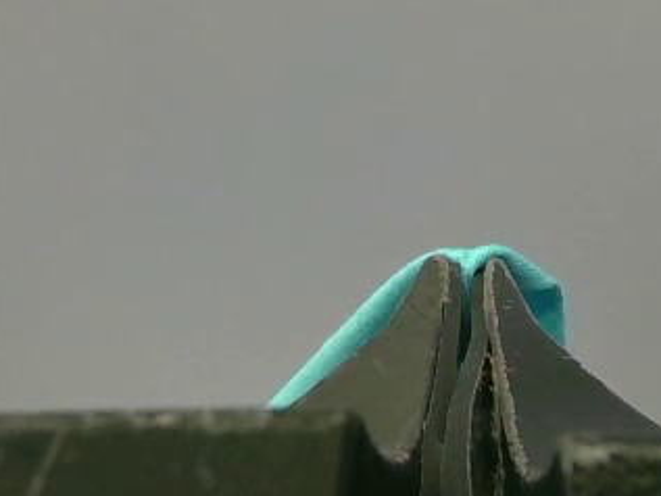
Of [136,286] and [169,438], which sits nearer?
[169,438]

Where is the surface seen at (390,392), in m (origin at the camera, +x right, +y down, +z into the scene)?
(0.006, 0.015, 0.086)

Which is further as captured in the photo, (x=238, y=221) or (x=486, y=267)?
(x=238, y=221)

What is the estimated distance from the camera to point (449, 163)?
0.666 meters

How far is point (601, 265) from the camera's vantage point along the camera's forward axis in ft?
2.237

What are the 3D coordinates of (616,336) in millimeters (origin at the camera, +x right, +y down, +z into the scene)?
(255, 81, 714)

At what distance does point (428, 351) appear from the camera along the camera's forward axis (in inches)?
3.85

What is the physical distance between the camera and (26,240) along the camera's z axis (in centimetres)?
76.6

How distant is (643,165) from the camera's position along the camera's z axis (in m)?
0.633

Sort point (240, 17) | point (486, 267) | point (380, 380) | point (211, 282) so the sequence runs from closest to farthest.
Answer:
point (380, 380) < point (486, 267) < point (240, 17) < point (211, 282)

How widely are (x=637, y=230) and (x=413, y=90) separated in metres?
0.221

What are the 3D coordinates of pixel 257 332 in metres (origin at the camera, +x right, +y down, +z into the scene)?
(-0.063, 0.075, 0.771)

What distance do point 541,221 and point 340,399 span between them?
61.3 centimetres

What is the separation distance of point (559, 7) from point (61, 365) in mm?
558

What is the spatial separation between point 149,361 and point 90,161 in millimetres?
198

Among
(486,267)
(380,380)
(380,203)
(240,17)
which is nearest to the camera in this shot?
(380,380)

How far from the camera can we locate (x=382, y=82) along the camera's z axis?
0.645m

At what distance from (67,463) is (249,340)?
2.449ft

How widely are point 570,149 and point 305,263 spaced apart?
249 millimetres

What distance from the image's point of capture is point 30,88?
70.2cm

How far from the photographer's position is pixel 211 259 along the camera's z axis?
2.444 ft

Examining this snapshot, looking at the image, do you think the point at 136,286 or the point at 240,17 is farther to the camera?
the point at 136,286

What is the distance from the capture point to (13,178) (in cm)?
74.1
